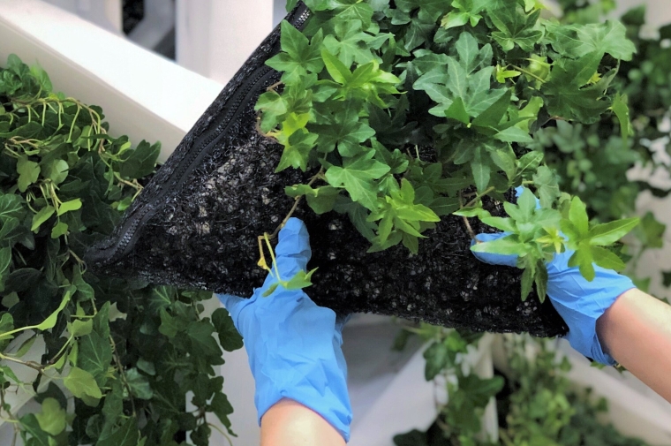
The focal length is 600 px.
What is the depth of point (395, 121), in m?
0.441
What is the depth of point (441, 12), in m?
0.429
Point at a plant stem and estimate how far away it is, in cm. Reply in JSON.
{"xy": [122, 374], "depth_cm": 59.1}
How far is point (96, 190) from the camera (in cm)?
57.5
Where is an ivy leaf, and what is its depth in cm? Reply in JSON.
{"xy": [591, 40], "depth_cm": 46.4}
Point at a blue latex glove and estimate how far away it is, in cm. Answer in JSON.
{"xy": [294, 340], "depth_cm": 51.2}
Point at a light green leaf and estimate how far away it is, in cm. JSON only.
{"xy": [358, 178], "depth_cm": 40.8}
